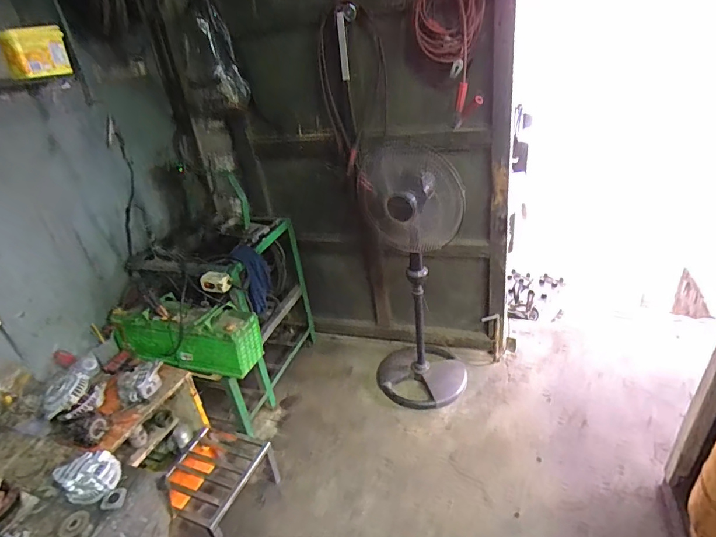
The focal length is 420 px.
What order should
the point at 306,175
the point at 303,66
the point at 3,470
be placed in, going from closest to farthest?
the point at 3,470, the point at 303,66, the point at 306,175

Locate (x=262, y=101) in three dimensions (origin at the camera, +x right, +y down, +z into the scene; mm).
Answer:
(-427, -747, 1893)

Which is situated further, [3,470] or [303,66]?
[303,66]

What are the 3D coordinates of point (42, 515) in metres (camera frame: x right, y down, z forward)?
(-0.784, 0.615, 1.051)

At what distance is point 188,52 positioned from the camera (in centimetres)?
186.7

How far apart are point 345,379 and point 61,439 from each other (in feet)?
3.845

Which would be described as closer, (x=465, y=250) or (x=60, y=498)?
(x=60, y=498)

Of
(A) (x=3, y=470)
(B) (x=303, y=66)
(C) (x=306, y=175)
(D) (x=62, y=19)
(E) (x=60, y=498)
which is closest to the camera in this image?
(E) (x=60, y=498)

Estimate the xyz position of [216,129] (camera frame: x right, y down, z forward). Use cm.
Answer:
(-71.3, -69.7, 212.2)

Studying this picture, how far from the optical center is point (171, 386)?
4.994ft

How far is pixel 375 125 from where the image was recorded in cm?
173.2

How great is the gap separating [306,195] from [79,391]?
1.212 meters

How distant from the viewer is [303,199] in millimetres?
2073

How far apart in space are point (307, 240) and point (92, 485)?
1.322 metres

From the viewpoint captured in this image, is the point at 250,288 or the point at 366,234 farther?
the point at 366,234

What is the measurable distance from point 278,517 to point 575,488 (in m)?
1.073

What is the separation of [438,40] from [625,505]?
1.726m

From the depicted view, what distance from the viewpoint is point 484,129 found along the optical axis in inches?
64.10

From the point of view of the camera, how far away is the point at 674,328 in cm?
218.4

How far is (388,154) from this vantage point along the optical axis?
147.4cm

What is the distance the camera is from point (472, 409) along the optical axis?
1.874 metres

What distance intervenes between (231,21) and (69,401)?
5.115ft

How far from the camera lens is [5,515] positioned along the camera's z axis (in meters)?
1.035
